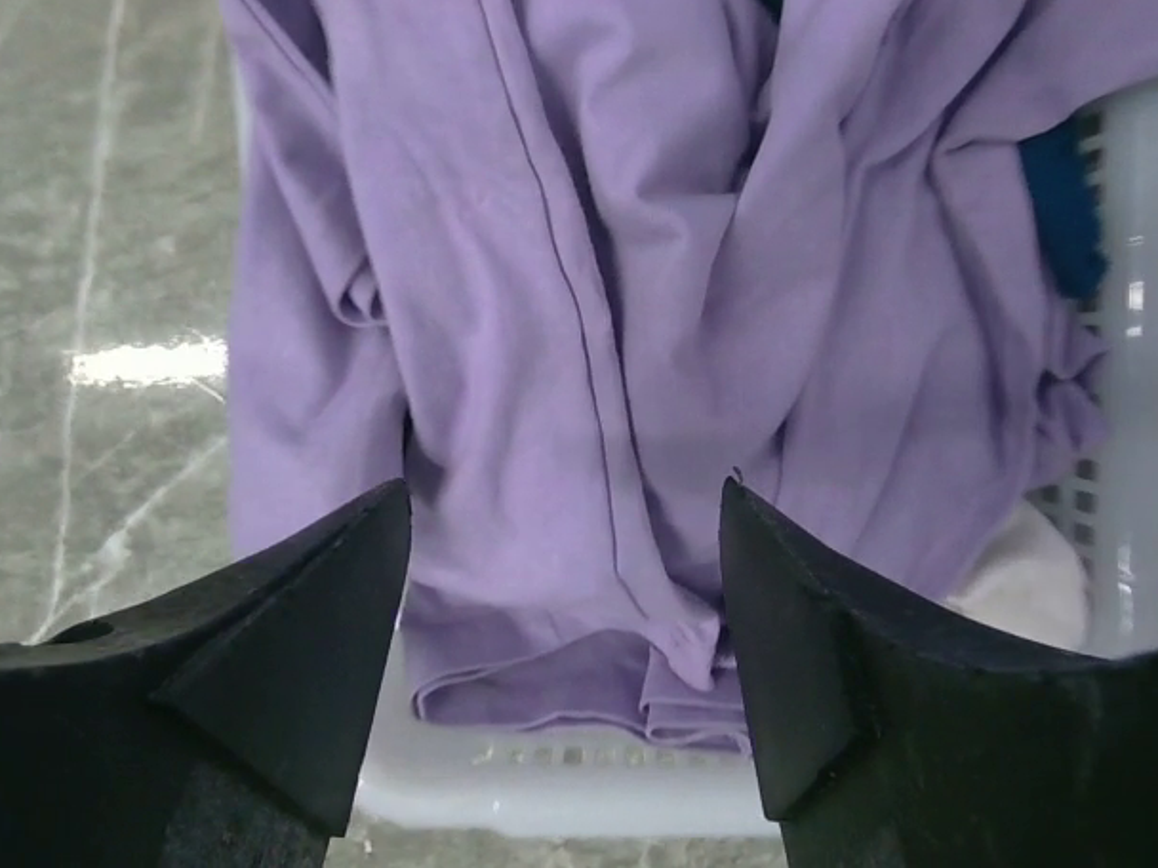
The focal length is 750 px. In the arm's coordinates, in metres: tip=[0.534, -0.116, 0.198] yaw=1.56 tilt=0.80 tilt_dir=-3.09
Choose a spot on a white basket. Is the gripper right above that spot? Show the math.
White basket: pixel (536, 785)
Where the gripper would land: (582, 462)
Error right in the picture: about -0.017 m
Error up in the picture: about -0.109 m
Picture right, in the arm's axes = (cos(yaw), sin(yaw)) = (cos(1.56), sin(1.56)) = (0.011, 1.000)
Picture up, in the arm's axes = (-sin(yaw), cos(yaw)) = (-1.000, 0.011)
Move = error right * picture right + error up * picture up = -0.017 * (0.011, 1.000) + (-0.109) * (-1.000, 0.011) = (0.109, -0.018) m
Goal = tip + move = (0.534, -0.116) + (0.109, -0.018) = (0.643, -0.134) m
Distance to move = sqrt(0.109^2 + (-0.018)^2) = 0.110 m
Lined up (within 0.02 m)? 0.110 >= 0.02, so no
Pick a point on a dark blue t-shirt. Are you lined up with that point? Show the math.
Dark blue t-shirt: pixel (1061, 183)
Where the gripper would land: (582, 462)
Error right in the picture: about 0.136 m
Error up in the picture: about 0.078 m
Picture right, in the arm's axes = (cos(yaw), sin(yaw)) = (cos(1.56), sin(1.56)) = (0.011, 1.000)
Picture up, in the arm's axes = (-sin(yaw), cos(yaw)) = (-1.000, 0.011)
Move = error right * picture right + error up * picture up = 0.136 * (0.011, 1.000) + 0.078 * (-1.000, 0.011) = (-0.077, 0.137) m
Goal = tip + move = (0.534, -0.116) + (-0.077, 0.137) = (0.457, 0.021) m
Distance to move = sqrt((-0.077)^2 + 0.137^2) = 0.157 m
Lined up (within 0.02 m)? 0.157 >= 0.02, so no
